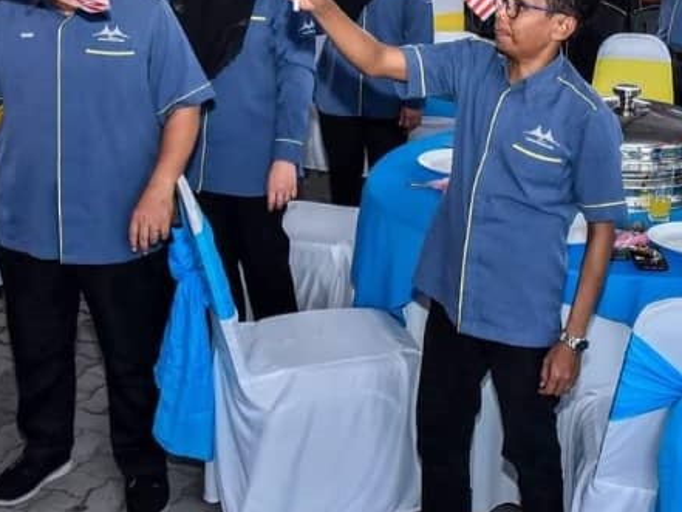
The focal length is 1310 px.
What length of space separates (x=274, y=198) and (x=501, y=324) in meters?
1.43

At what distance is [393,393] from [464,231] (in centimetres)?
81

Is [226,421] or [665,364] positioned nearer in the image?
[665,364]

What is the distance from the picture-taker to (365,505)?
408 centimetres

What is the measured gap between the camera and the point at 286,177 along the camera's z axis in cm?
445

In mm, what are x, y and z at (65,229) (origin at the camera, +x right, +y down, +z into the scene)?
(-797, -78, 3943)

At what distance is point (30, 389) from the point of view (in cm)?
433

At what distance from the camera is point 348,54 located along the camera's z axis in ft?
11.0

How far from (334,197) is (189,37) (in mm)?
1335

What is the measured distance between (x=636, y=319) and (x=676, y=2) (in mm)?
3039

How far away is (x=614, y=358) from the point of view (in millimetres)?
3686

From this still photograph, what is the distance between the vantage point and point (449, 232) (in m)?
3.42

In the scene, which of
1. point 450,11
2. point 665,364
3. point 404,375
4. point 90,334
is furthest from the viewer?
point 450,11

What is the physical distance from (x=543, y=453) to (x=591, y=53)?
5.35 m

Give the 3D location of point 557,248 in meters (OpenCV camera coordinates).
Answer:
(0.54, -0.02, 3.27)

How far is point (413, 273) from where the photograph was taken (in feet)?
12.7

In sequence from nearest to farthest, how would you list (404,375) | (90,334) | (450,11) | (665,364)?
(665,364)
(404,375)
(90,334)
(450,11)

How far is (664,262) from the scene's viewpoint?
3.74 metres

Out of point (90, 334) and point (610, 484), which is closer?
point (610, 484)

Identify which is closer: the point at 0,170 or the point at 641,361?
the point at 641,361

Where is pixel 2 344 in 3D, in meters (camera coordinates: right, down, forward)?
(-1.39, 0.36, 5.64)

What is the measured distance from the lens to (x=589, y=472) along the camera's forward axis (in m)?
3.31

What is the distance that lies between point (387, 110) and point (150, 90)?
178 centimetres
